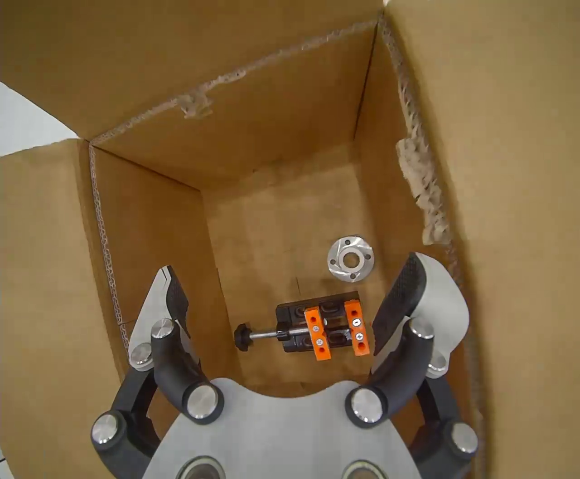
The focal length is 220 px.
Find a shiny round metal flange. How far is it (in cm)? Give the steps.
Location: (351, 256)
Edge pixels: (334, 243), (366, 275)
Size in pixels = sqrt((366 - 334)**2 + (275 - 243)**2) = 45 px
True size ~ 5.5 cm
Depth = focal length * true size / size in pixels = 220 * 5.5 / 45 = 26.9 cm
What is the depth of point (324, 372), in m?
0.279
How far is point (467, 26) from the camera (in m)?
0.102
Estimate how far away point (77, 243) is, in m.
0.157
